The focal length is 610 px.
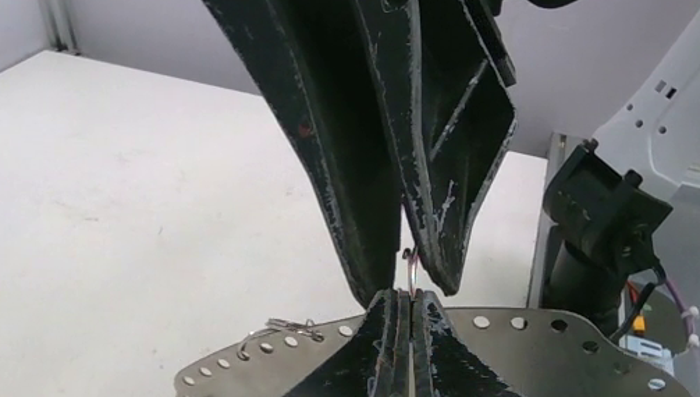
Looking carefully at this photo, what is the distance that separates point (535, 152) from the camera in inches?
31.19

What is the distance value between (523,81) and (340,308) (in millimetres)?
411

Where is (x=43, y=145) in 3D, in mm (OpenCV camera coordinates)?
(-322, -55, 680)

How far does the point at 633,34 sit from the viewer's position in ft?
2.217

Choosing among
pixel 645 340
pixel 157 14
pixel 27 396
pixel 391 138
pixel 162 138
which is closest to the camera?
pixel 391 138

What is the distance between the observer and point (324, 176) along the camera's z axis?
0.525 ft

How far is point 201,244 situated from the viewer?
1.842ft

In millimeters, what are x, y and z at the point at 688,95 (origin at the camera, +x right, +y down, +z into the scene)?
(235, -72, 399)

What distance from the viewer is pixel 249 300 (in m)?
0.508

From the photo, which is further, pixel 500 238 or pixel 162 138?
pixel 162 138

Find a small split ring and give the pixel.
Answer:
(411, 263)

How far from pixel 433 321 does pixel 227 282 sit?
0.428 metres

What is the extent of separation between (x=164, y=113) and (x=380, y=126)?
612 mm

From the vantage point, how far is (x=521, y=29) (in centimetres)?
71.7

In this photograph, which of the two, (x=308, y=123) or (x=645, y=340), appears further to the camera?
(x=645, y=340)

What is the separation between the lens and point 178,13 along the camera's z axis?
856 mm

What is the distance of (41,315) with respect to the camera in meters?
0.488

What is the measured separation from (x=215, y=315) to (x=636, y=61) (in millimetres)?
551
